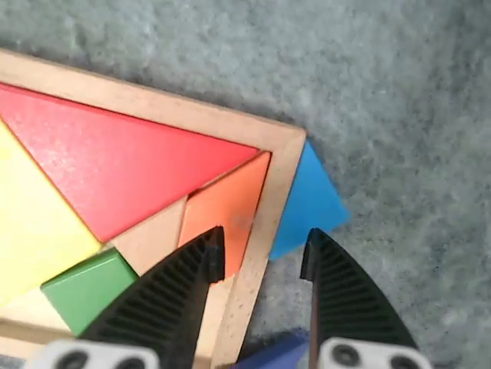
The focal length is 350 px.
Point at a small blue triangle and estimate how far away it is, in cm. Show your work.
Position in the image: (314, 205)
Edges: (286, 199), (347, 219)
Size in pixels = sqrt((347 - 286)^2 + (219 - 199)^2) = 64 px
True size: about 2.4 cm
Distance from the camera = focal length * true size / size in pixels = 350 * 2.4 / 64 = 13.1 cm
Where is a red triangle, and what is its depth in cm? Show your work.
Position in the image: (120, 167)
Edges: (98, 238), (128, 117)
Size in pixels = sqrt((128 - 98)^2 + (238 - 117)^2) = 125 px
True size: about 4.7 cm
Distance from the camera = focal length * true size / size in pixels = 350 * 4.7 / 125 = 13.2 cm
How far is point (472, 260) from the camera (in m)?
0.148
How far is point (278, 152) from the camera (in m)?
0.124
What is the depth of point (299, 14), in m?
0.120
